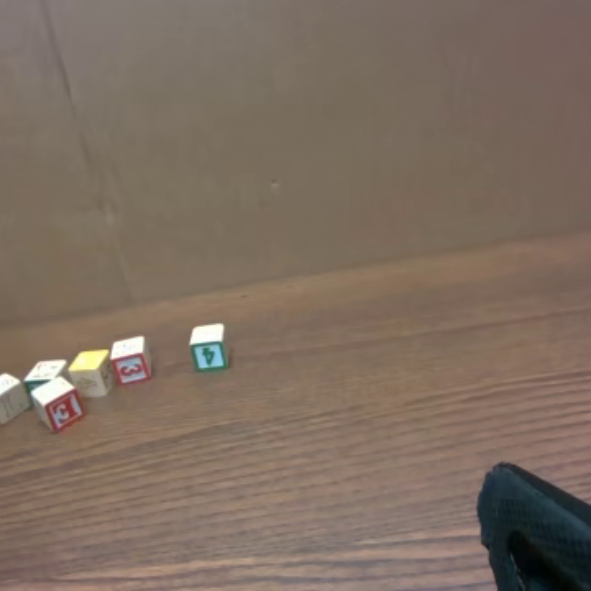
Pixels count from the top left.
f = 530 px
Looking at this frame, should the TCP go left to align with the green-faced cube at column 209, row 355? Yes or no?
Yes.
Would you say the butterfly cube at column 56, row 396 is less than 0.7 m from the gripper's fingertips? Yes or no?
Yes.
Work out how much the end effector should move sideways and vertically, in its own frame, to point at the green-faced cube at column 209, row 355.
1.7 cm left / 17.8 cm down.
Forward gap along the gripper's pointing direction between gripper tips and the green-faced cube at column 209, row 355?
34.0 cm.
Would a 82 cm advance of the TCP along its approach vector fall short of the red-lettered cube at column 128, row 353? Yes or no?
No.
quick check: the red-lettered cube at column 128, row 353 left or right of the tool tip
Left.
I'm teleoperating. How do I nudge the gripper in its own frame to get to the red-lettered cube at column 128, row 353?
8.9 cm left / 17.8 cm down / 34.2 cm forward.
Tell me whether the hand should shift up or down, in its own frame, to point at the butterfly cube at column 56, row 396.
Down.
